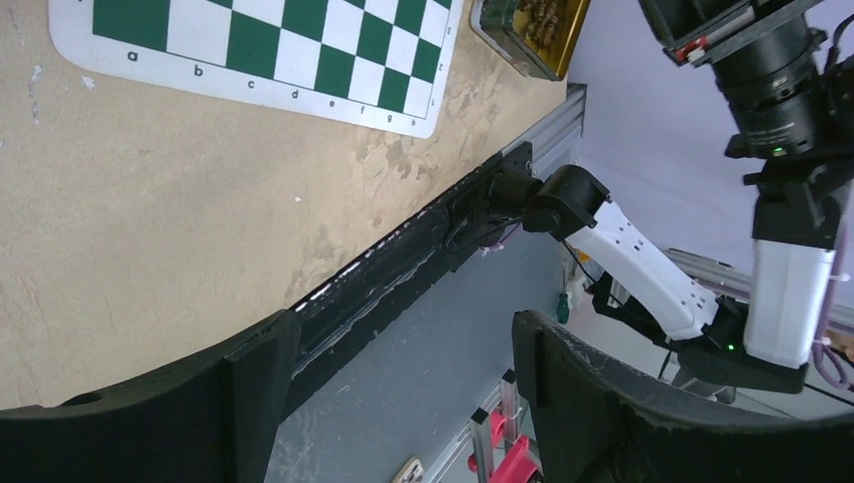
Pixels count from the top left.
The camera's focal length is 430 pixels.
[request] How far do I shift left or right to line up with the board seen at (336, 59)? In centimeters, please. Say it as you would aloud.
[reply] left by seven centimetres
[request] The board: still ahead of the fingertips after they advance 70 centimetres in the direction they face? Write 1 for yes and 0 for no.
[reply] 0
